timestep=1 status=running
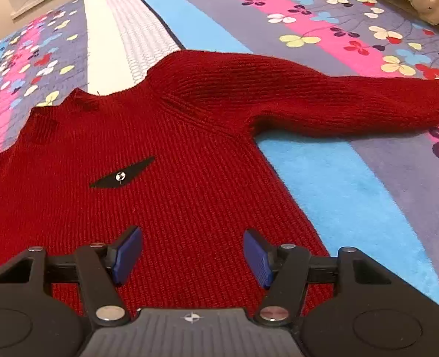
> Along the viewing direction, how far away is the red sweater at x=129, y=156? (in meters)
0.326
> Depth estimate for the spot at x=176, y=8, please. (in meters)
0.645
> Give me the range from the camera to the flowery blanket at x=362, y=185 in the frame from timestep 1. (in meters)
0.271
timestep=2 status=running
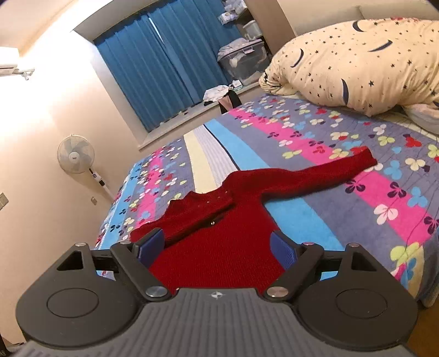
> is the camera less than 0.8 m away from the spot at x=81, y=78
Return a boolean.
false
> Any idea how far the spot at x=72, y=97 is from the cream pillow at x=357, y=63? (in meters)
2.576
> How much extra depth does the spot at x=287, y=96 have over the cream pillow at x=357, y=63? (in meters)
0.834
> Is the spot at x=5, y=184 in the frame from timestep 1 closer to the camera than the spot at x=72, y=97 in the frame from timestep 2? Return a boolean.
true
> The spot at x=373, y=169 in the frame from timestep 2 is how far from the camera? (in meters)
0.468
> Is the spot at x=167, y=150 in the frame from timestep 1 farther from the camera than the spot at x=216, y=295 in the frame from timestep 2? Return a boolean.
true
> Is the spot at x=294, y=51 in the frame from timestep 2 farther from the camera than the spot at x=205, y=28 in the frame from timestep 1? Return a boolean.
true
